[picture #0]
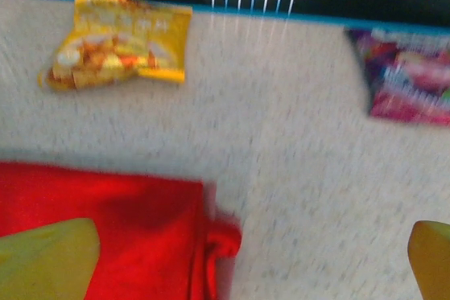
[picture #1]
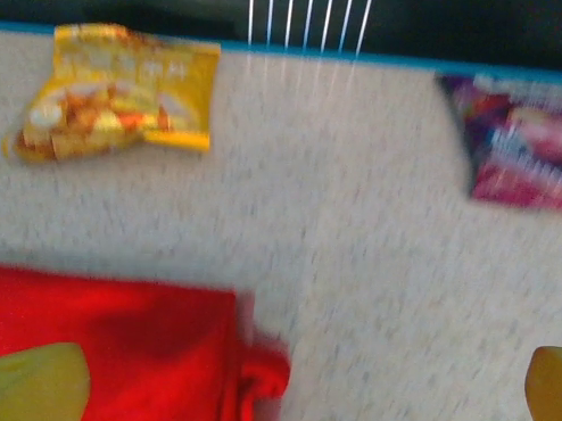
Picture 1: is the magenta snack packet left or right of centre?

right

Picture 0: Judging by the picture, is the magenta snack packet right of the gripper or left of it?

right

